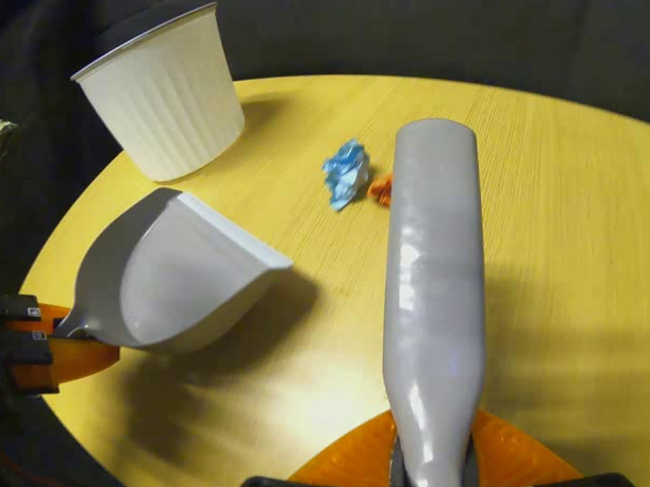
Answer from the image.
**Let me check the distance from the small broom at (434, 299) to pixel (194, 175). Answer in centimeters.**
49.4 centimeters.

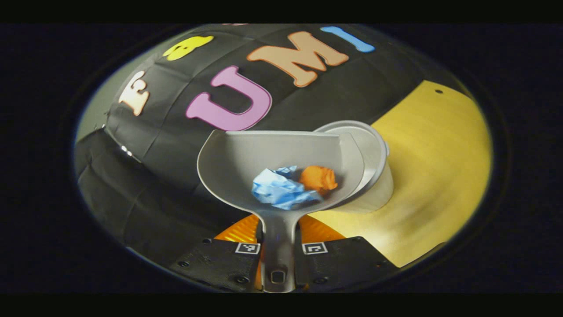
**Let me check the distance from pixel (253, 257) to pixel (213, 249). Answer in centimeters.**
2.5 centimeters.

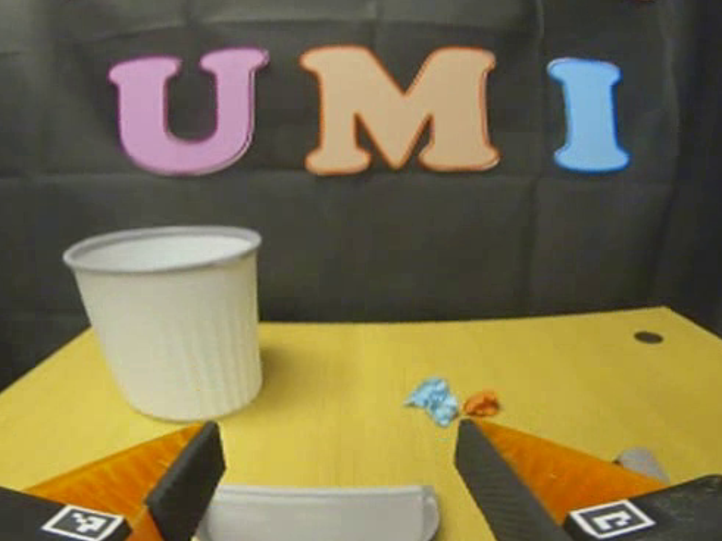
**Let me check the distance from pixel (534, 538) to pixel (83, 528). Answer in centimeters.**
9.2 centimeters.

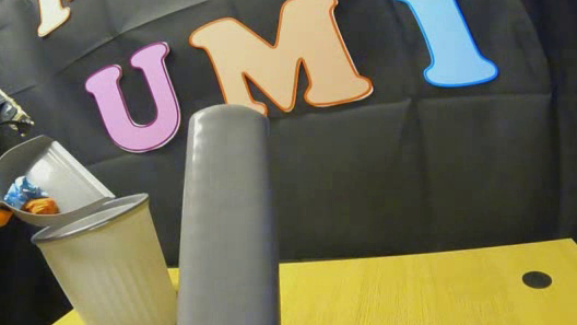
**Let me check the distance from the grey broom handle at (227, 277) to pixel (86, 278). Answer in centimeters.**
39.4 centimeters.

